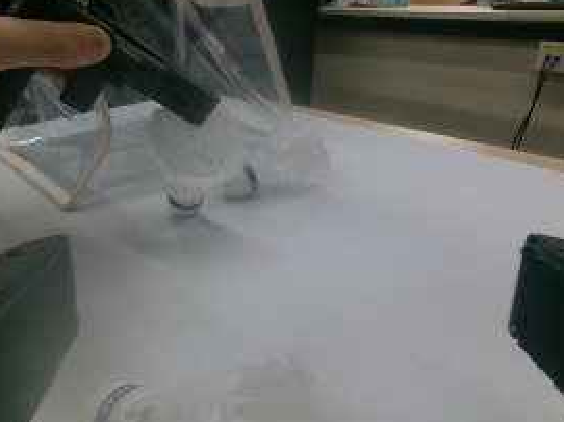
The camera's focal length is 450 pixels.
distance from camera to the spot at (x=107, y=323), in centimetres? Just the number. 21.9
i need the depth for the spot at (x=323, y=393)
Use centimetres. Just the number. 18.3
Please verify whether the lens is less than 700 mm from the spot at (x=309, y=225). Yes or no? yes
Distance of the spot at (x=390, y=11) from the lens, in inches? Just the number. 60.5
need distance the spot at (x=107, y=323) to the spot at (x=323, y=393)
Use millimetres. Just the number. 111
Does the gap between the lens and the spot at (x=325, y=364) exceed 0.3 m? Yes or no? no
